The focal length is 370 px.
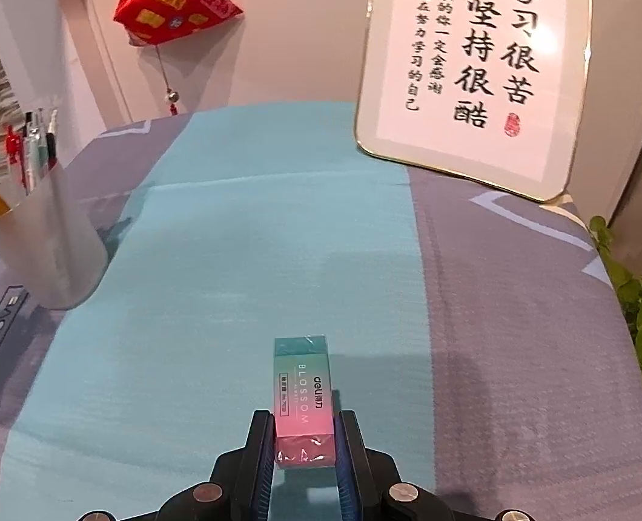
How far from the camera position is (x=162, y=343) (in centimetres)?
20.6

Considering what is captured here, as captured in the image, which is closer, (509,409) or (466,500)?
(466,500)

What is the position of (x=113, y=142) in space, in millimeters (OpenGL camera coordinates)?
(-276, 173, -437)

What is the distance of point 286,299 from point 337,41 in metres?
0.522

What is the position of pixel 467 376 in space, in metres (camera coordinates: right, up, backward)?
(0.078, -0.058, -0.179)

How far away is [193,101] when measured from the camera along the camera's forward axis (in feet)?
2.193

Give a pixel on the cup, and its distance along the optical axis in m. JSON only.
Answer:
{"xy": [46, 239], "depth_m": 0.197}

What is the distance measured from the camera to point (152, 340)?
208 mm

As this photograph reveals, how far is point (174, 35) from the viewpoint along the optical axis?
498 mm

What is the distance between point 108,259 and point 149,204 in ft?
0.227

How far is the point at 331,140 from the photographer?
0.361 m

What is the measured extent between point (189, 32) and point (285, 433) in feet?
2.059

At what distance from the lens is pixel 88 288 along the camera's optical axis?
0.781 feet

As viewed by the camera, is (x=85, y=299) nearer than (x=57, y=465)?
No

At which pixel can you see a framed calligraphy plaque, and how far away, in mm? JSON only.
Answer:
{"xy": [473, 64], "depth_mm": 266}

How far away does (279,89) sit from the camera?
637 millimetres

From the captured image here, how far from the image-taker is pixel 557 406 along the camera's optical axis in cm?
16.1

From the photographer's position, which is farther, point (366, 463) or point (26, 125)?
point (26, 125)

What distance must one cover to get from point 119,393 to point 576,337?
0.916ft

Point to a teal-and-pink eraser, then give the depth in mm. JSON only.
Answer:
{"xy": [304, 397], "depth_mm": 120}
